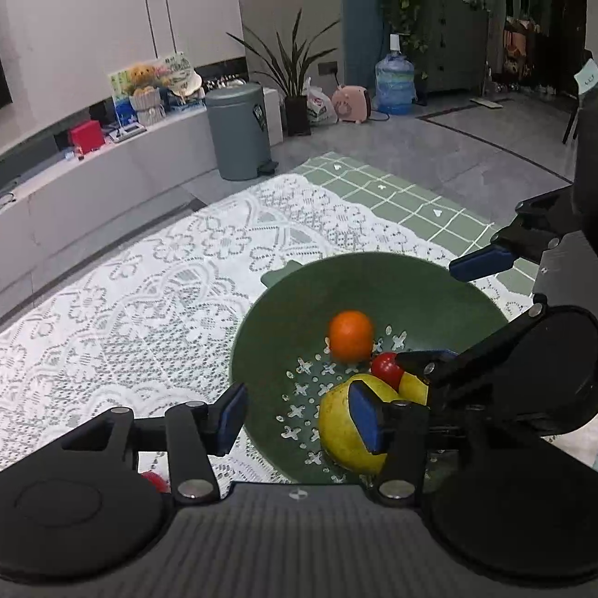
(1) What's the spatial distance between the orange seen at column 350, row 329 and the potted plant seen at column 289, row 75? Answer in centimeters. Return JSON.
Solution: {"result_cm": 179.0}
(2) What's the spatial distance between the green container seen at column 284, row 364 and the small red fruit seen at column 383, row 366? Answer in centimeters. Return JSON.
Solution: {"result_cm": 8.1}
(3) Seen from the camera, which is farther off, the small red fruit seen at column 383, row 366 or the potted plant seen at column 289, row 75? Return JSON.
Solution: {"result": "potted plant"}
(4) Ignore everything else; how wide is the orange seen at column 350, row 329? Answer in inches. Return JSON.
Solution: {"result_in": 1.4}
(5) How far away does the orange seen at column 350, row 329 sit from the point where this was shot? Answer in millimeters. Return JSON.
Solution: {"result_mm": 267}
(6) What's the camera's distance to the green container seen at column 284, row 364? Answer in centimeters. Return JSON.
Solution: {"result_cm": 28.0}
